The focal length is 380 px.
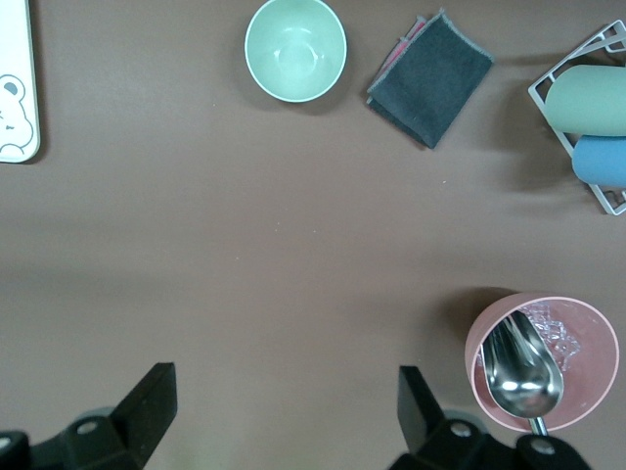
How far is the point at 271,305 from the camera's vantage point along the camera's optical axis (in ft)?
1.86

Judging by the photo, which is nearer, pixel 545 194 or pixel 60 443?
pixel 60 443

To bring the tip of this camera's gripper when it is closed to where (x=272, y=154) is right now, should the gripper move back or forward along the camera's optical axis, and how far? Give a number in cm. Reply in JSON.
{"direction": "forward", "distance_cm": 35.7}

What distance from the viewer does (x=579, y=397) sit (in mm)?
533

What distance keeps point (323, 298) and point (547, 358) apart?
317 millimetres

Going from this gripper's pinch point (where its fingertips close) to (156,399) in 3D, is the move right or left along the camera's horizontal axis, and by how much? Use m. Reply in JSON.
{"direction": "left", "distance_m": 0.045}

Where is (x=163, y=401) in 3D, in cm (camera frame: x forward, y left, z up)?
(13.8, 5.6, -6.1)

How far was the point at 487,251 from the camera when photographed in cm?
55.8

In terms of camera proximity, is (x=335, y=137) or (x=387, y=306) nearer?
(x=335, y=137)

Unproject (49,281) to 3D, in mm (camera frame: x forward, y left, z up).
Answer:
(550, 391, -66)

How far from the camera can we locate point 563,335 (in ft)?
1.81

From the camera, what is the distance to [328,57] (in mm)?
473

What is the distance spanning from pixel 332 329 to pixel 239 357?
0.15 m

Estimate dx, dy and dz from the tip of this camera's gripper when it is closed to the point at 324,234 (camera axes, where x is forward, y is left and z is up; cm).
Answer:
(38.3, -2.3, 6.3)

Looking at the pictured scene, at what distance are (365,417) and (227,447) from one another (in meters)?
0.23

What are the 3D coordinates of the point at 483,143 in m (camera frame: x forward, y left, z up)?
(0.525, -0.235, 0.130)

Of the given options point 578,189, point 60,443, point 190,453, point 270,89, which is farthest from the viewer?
point 190,453

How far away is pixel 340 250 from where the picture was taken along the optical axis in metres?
0.55

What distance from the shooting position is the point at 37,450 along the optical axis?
10.4cm

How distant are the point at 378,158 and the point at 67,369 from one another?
0.57 meters

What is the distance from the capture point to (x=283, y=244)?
54.8 cm

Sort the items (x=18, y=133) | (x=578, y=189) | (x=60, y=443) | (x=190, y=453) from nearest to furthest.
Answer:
1. (x=60, y=443)
2. (x=18, y=133)
3. (x=578, y=189)
4. (x=190, y=453)

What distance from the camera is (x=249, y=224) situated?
54.1cm

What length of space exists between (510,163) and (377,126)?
0.20m

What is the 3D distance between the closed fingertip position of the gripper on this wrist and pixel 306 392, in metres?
0.47

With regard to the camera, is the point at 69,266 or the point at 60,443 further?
the point at 69,266

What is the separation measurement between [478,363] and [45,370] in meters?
0.65
